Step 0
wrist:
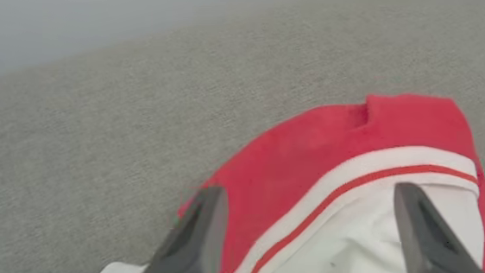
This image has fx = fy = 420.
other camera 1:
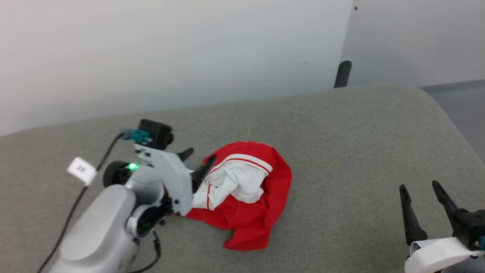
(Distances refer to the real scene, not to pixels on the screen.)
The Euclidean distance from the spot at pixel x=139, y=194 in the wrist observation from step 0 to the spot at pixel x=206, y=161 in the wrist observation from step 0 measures 4.8 cm.
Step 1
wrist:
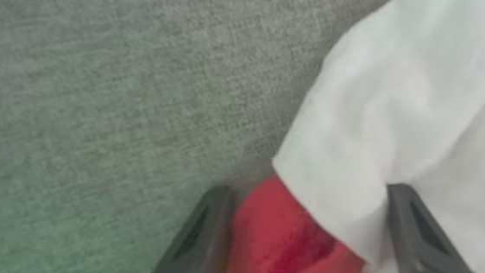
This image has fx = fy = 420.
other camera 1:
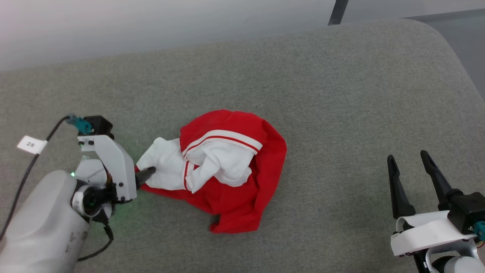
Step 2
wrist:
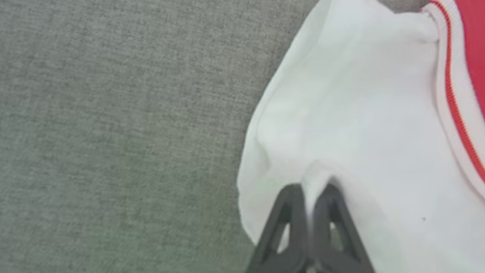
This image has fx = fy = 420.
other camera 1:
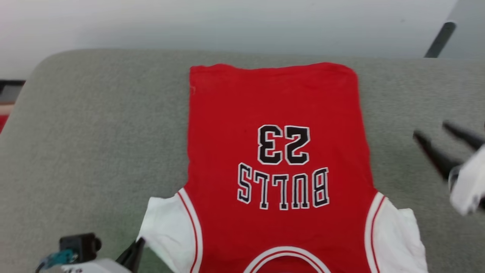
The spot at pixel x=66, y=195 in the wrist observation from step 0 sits 28.7 cm from the camera.
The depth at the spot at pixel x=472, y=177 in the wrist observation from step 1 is 8.9 cm.
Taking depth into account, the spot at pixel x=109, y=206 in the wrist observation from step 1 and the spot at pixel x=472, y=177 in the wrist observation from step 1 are 7.8 cm apart.
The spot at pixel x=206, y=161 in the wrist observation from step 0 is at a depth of 30.2 cm.
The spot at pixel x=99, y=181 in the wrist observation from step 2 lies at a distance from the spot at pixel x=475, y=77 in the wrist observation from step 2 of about 13.6 cm.
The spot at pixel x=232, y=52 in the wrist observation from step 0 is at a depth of 38.3 cm.
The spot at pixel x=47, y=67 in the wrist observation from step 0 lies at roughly 37.0 cm from the camera.
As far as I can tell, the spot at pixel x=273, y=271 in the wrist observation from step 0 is 18.6 cm from the camera.
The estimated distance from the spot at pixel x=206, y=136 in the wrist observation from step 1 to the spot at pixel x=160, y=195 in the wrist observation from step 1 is 1.5 cm.
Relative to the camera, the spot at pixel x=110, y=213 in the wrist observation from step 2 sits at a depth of 14.2 cm.
